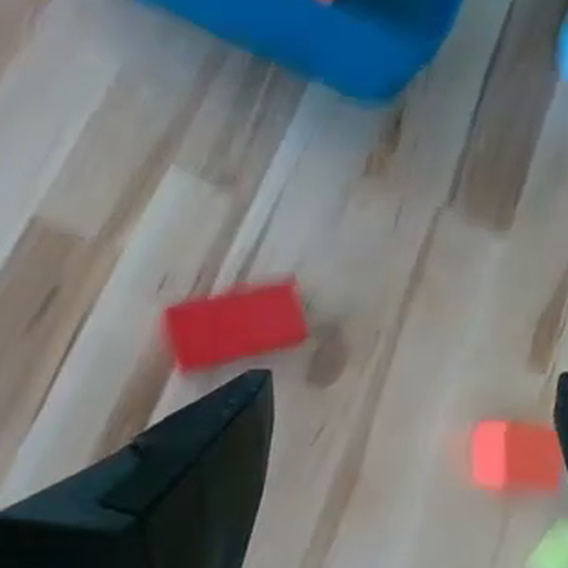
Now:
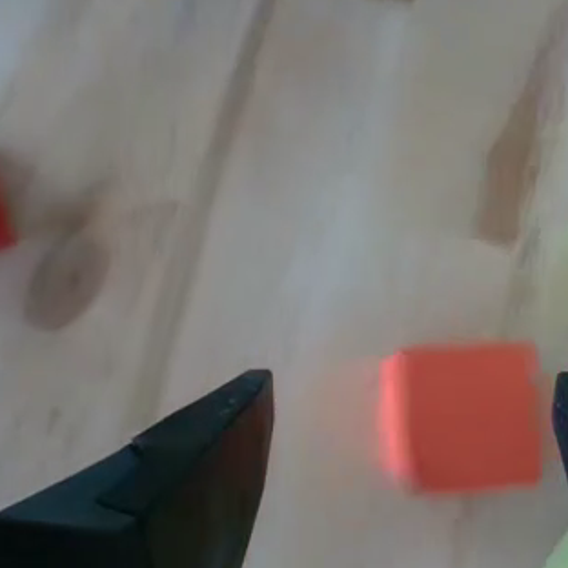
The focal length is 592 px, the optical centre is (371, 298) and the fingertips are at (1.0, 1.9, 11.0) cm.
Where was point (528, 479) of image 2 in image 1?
[551, 486]
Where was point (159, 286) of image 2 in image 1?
[373, 372]
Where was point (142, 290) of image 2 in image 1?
[365, 373]
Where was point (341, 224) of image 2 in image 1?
[463, 350]
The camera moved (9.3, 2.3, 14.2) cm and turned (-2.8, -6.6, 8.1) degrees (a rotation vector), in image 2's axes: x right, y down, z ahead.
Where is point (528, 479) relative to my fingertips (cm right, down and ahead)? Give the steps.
Match in image 1: (551, 486)
Lens distortion: small
Corrected for the turn = (551, 486) rotated by (2.8, 6.6, -8.1) degrees = (649, 430)
Parallax in x = 649 - 528 = 121 px
Pixels from centre = 649 - 371 = 278 px
Depth = (focal length * move right - pixels from centre * move ahead) / parallax = (592 * 9.3 - 278 * 14.2) / 121 = (5505.6 - 3947.6) / 121 = 1558 / 121 = 12.9 cm
Right of the camera = (x - centre x) * depth / focal length = (528 - 371) * 12.9 / 592 = 3.4 cm
Down from the camera = (y - centre y) * depth / focal length = (479 - 298) * 12.9 / 592 = 3.9 cm
Offset = (right, down, depth) - fingertips = (3.4, 3.9, 12.9) - (1.0, 1.9, 11.0) = (2.4, 2.0, 1.9) cm
Between the fingers? no
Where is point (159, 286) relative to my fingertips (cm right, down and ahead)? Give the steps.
Match in image 1: (373, 372)
Lens distortion: small
Corrected for the turn = (373, 372) rotated by (2.8, 6.6, -8.1) degrees = (450, 337)
Parallax in x = 450 - 159 = 291 px
Pixels from centre = 450 - 371 = 79 px
Depth = (focal length * move right - pixels from centre * move ahead) / parallax = (592 * 9.3 - 79 * 14.2) / 291 = (5505.6 - 1121.8) / 291 = 4383.8 / 291 = 15.1 cm
Right of the camera = (x - centre x) * depth / focal length = (159 - 371) * 15.1 / 592 = -5.4 cm
Down from the camera = (y - centre y) * depth / focal length = (286 - 298) * 15.1 / 592 = -0.3 cm
Offset = (right, down, depth) - fingertips = (-5.4, -0.3, 15.1) - (1.0, 1.9, 11.0) = (-6.4, -2.2, 4.1) cm
Between the fingers? no
